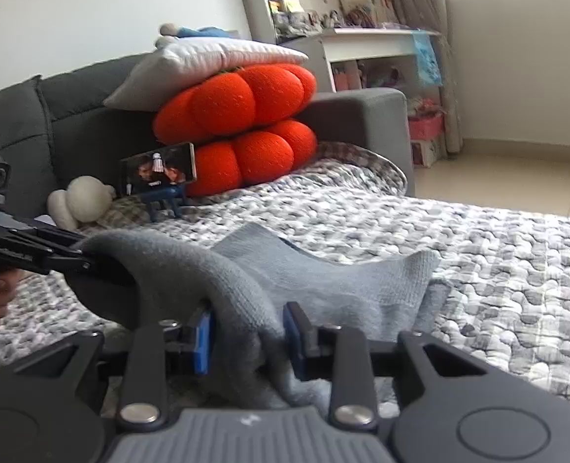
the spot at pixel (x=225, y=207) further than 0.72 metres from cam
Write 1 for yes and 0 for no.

0

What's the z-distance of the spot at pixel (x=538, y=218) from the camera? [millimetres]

Roughly 338 millimetres from the viewpoint.

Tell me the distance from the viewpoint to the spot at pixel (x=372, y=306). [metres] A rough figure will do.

Close to 0.24 metres.

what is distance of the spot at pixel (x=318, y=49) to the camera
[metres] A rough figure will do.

Maybe 1.23 metres.

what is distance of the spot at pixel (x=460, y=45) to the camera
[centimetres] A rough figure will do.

I'd estimate 173 centimetres.

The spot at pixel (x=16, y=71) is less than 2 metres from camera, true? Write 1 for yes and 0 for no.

1

